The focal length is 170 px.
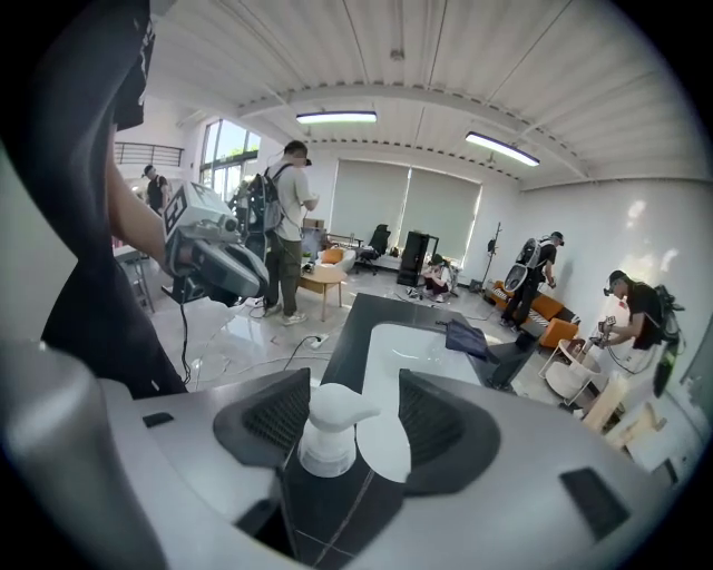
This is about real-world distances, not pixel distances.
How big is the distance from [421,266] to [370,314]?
2.936 meters

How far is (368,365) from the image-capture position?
14.08 inches

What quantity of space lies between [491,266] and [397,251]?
7.667 feet

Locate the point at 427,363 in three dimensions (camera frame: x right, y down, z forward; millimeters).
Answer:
(229, 249, 491)

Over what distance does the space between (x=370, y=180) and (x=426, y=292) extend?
9.249 feet

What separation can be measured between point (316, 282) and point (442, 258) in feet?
7.088

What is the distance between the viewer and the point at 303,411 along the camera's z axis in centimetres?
8.4

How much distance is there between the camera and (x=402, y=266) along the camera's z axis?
11.027 ft

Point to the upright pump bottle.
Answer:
[328,430]

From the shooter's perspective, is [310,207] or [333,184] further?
[333,184]

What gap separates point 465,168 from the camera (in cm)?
295.4

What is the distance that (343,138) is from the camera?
3148 millimetres

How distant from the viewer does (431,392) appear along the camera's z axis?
0.062 metres

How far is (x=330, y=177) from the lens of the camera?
363.2 centimetres

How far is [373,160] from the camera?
3.365 meters

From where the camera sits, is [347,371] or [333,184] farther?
[333,184]

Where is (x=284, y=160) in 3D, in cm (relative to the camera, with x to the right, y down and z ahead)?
(-58.9, -103.5, 113.2)

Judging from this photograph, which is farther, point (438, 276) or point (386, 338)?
point (438, 276)
